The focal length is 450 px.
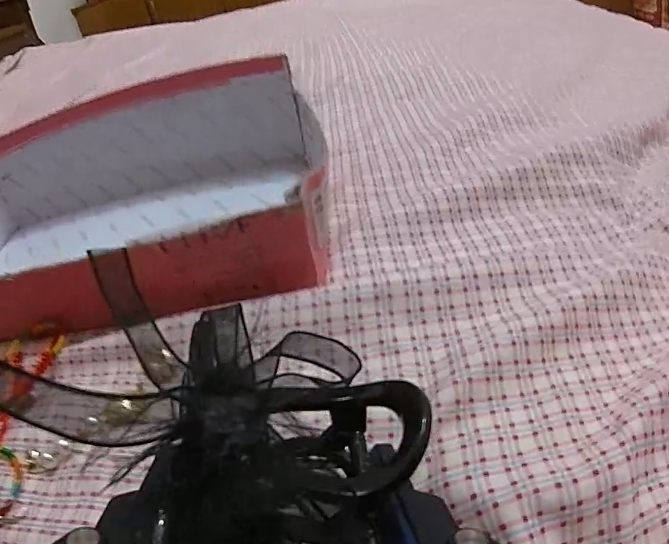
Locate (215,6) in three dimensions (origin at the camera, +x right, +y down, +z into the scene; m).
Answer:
(-0.525, -1.340, 1.895)

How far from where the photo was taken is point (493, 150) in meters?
0.29

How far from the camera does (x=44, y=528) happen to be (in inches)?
4.54

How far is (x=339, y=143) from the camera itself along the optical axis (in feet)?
1.10

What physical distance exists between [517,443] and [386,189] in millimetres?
178

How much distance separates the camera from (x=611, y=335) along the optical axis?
158 millimetres

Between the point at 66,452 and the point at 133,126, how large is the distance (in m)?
0.24

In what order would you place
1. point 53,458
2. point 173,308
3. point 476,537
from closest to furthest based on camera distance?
point 476,537 < point 53,458 < point 173,308

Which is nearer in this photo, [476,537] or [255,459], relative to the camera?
[476,537]

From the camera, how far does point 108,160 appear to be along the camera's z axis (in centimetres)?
31.3

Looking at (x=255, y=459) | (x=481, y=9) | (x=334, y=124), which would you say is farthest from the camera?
(x=481, y=9)

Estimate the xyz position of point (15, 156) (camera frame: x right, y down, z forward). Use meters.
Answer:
(-0.255, -0.107, 0.295)

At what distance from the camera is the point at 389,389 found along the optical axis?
0.10 meters

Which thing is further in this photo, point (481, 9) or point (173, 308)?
point (481, 9)

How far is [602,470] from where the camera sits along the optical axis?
0.354 feet

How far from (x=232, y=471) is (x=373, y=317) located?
0.330ft

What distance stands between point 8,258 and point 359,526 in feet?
1.11

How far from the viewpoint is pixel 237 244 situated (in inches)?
7.32

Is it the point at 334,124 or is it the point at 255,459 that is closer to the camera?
the point at 255,459

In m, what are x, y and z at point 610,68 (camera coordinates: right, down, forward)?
(0.361, -0.275, 0.460)

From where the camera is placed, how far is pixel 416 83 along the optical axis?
16.48 inches

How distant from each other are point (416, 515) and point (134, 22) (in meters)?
2.47

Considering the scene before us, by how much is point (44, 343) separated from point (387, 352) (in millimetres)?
167
